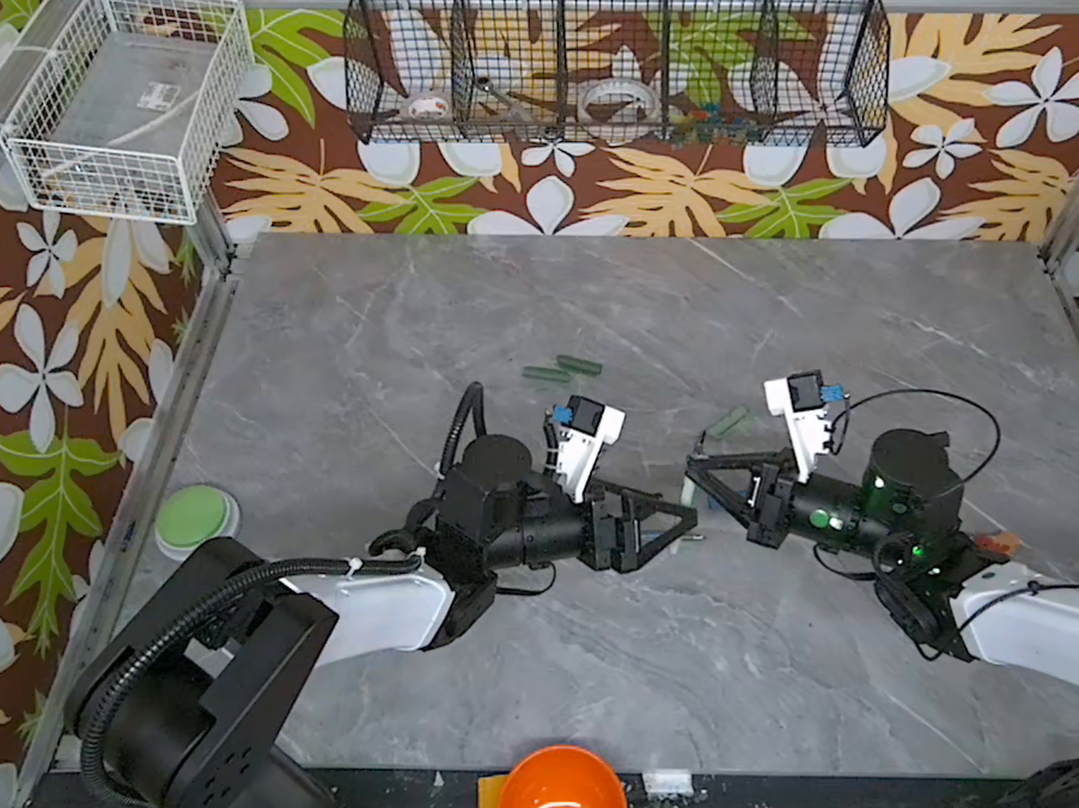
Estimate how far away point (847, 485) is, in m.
0.743
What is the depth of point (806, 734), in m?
0.832
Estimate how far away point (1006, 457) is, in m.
1.023
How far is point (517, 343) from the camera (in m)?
1.130
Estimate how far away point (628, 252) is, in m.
1.236
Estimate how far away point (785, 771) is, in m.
0.815
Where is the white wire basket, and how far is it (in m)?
(121, 101), 0.871 m
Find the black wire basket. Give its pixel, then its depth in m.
(467, 53), 0.987 m
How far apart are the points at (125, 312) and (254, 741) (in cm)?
72.2
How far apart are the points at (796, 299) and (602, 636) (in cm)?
52.6
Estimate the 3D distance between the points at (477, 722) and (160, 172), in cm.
58.9
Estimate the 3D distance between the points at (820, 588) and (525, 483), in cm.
39.6
